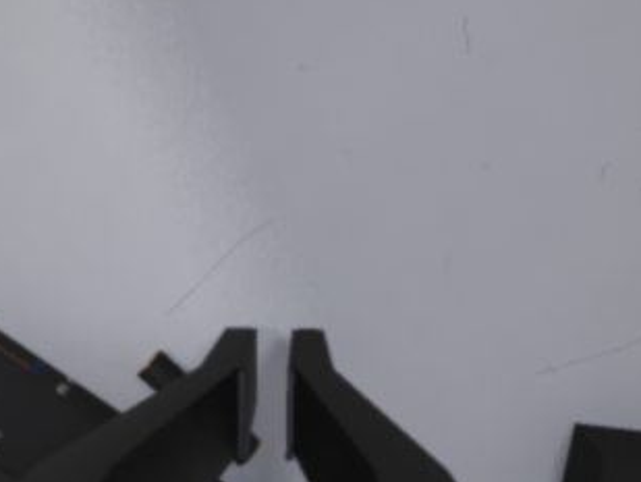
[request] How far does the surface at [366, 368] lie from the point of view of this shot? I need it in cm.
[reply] 19.0 cm
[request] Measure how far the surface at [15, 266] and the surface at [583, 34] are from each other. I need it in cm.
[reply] 18.5 cm
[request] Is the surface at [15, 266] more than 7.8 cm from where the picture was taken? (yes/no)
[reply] Yes
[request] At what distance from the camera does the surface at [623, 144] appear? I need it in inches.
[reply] 7.0 in
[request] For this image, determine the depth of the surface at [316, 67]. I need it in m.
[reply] 0.173 m
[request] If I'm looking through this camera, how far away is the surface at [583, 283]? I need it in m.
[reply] 0.185 m
